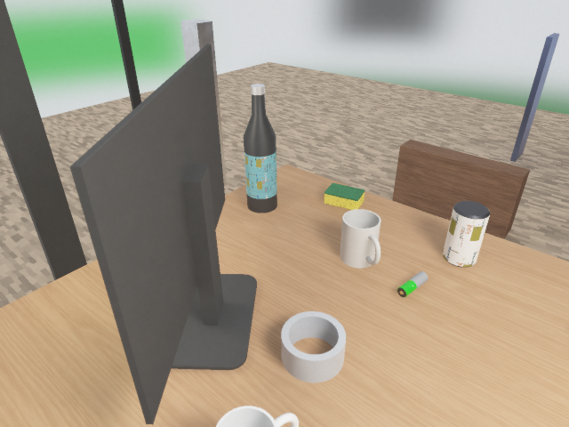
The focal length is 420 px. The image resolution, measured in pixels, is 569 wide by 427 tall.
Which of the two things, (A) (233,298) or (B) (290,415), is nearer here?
(B) (290,415)

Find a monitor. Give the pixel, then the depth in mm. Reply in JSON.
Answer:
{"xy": [166, 234], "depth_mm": 509}

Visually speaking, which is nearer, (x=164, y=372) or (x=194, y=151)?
(x=164, y=372)

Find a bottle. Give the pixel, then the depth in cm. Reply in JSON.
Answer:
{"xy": [260, 157], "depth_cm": 96.0}

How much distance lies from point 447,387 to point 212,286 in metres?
0.380

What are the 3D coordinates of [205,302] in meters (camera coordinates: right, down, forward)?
(-0.127, 0.145, 0.682)

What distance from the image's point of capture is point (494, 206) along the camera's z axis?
2410 millimetres

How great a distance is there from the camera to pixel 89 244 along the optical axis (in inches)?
95.99

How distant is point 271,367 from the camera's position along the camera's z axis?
0.646 meters

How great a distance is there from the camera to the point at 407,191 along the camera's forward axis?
2.744 metres

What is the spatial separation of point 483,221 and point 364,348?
338 millimetres

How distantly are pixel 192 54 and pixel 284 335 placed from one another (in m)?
2.306

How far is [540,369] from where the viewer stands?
0.640m

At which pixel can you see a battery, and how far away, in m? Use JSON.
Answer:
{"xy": [412, 284], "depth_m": 0.779}

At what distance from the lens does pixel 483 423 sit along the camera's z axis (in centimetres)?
56.6

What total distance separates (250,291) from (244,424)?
0.301 m

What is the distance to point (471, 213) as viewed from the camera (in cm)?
79.5

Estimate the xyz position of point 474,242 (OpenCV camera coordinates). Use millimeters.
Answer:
(367, 56, 815)

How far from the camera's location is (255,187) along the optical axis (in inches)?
39.49

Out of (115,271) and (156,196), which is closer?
(115,271)
